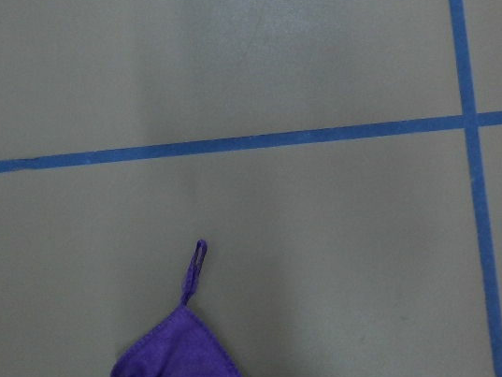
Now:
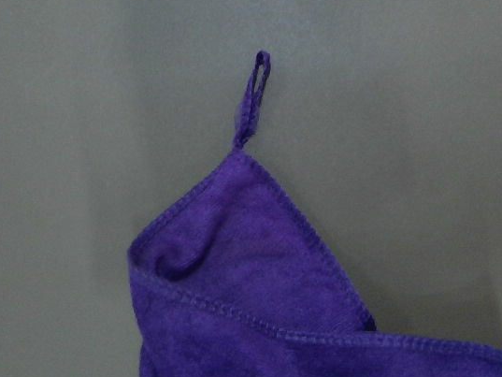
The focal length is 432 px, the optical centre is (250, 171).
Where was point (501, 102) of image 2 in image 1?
[355, 279]
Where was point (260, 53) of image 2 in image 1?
[199, 241]
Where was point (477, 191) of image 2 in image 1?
[338, 337]
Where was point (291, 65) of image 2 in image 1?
[220, 248]
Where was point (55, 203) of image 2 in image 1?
[65, 332]
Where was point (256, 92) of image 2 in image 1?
[196, 266]
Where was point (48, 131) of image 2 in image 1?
[61, 284]
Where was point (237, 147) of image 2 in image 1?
[183, 303]
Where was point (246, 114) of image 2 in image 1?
[189, 281]
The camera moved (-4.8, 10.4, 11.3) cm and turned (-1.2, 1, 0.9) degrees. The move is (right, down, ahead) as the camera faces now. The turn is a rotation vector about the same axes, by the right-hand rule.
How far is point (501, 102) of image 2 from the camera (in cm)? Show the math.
Match in image 1: (355, 279)
Lens distortion: small
With the camera's turn undone = (355, 279) rotated by (1.2, -1, -0.9) degrees = (348, 267)
Disparity in y = 267 - 102 = 165 px
Pixels from centre = 267 - 171 = 96 px
Depth = (focal length * move down - pixels from centre * move ahead) / disparity = (432 * 10.4 - 96 * 11.3) / 165 = (4492.8 - 1084.8) / 165 = 3408 / 165 = 20.7 cm
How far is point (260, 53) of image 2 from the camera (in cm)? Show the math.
Match in image 1: (199, 241)
Lens distortion: small
With the camera's turn undone = (199, 241) rotated by (1.2, -1, -0.9) degrees = (193, 233)
Disparity in y = 233 - 53 = 180 px
Pixels from centre = 233 - 171 = 62 px
Depth = (focal length * move down - pixels from centre * move ahead) / disparity = (432 * 10.4 - 62 * 11.3) / 180 = (4492.8 - 700.6) / 180 = 3792.2 / 180 = 21.1 cm
